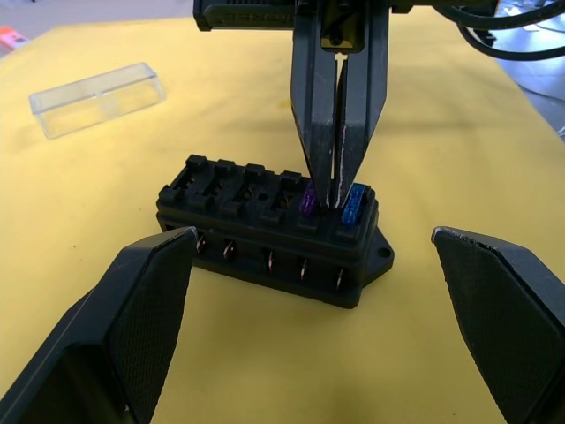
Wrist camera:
Which sits closer to the camera, the point at 78,83 or the point at 259,250, in this frame?
the point at 259,250

Quick one: the point at 254,284 or the point at 535,129, which is farther out from the camera?
the point at 535,129

Does the point at 311,274 sit beyond the 20 centimeters mark from the camera?
no

The point at 254,284 to the point at 311,274, how far?
2.7 centimeters

The point at 282,201 or the point at 472,155: which one is nearer the camera?
the point at 282,201

What is the true 3D distance from the point at 282,201 to the point at 78,83?
22.2 centimeters

